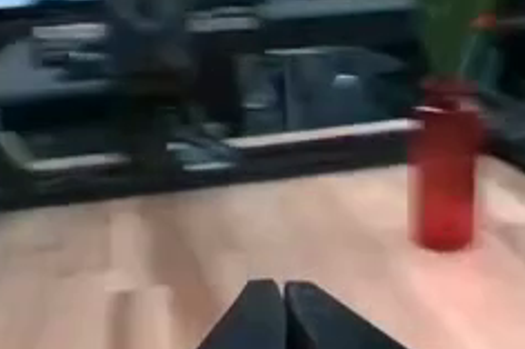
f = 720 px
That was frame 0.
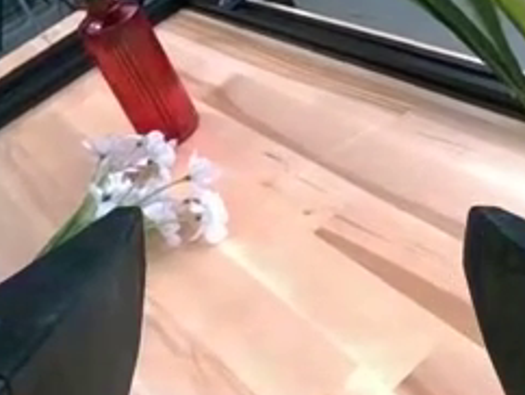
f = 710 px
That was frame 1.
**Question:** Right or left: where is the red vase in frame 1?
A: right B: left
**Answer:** B

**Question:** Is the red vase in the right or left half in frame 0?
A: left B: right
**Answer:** B

